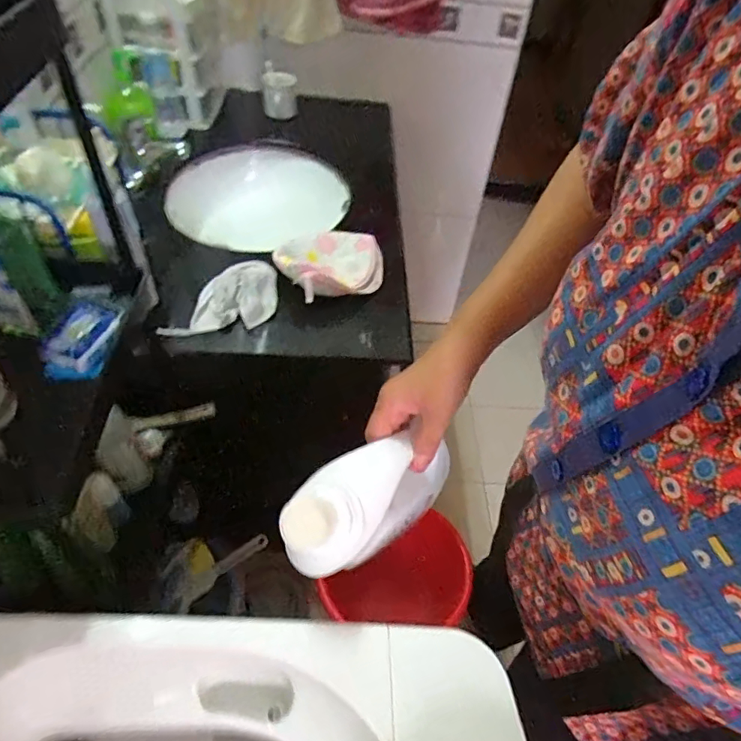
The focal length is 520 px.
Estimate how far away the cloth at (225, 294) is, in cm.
80.1
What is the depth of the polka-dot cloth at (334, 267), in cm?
88.1
